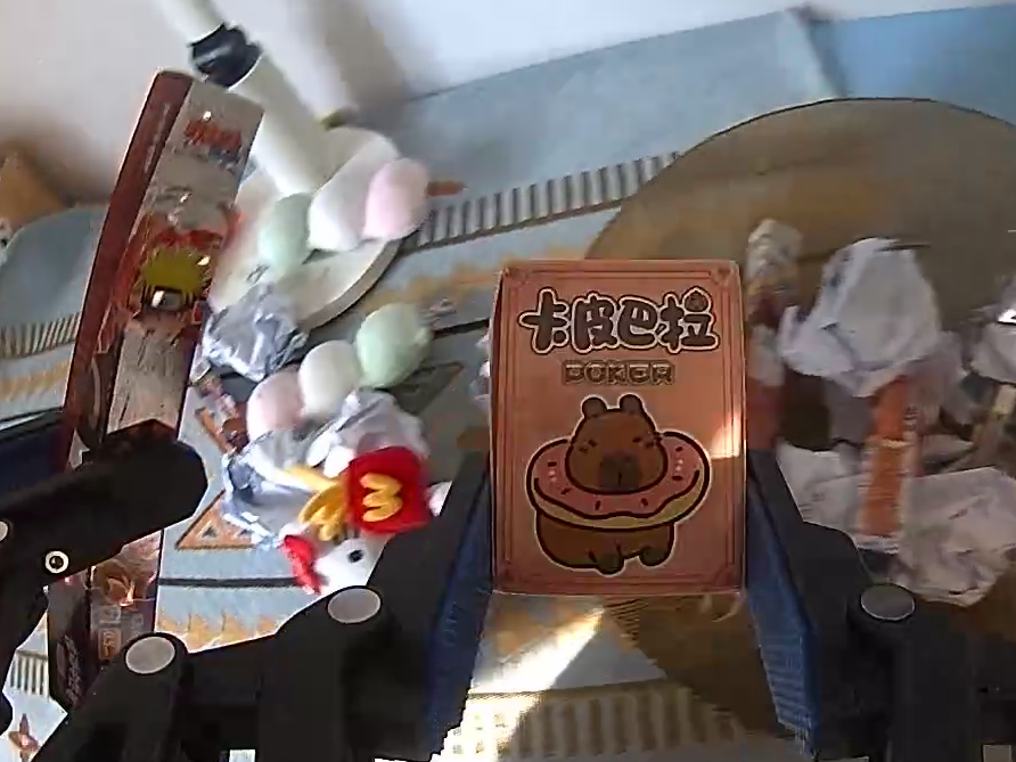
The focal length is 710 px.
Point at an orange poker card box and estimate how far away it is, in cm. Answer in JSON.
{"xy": [617, 359], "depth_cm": 10.8}
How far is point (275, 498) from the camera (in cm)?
29.1
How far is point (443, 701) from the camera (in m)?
0.074
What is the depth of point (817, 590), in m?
0.082
